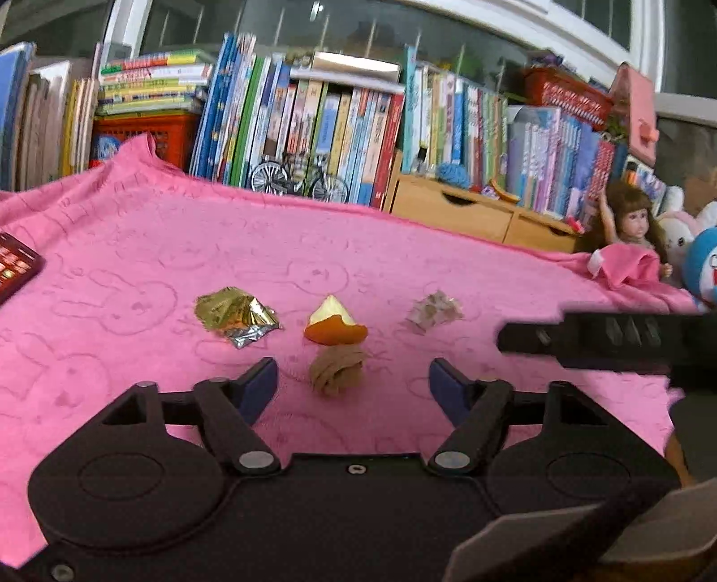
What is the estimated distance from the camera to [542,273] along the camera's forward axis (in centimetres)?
50.6

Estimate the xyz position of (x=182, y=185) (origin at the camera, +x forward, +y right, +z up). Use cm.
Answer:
(47.6, -28.3, 15.9)

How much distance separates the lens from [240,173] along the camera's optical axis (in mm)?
547

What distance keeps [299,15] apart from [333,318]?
2.754 feet

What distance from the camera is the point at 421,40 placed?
0.680 m

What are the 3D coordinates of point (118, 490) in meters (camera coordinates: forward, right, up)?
(0.040, -0.044, -0.038)

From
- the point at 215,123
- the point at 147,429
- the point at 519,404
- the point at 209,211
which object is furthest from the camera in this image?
the point at 215,123

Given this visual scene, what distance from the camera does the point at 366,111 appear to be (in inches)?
21.31

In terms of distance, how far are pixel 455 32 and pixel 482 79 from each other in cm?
15.0

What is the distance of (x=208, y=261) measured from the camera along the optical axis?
29.9cm

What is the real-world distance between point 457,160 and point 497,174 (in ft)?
0.305

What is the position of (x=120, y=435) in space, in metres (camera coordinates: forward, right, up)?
(0.056, -0.054, -0.035)

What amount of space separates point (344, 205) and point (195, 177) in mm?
260

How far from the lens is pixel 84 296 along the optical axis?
201 millimetres

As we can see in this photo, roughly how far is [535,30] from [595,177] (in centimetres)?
39.7

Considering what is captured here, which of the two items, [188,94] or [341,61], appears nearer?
[188,94]

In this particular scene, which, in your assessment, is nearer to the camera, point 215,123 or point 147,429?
point 147,429

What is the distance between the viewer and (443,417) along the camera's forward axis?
0.621 feet

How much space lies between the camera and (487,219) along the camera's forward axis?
596 mm

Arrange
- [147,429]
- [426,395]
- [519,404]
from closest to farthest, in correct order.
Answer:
[147,429] → [519,404] → [426,395]

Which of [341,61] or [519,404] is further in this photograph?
[341,61]

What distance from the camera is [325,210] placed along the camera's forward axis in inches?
20.99

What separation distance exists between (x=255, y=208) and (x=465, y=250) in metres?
0.332
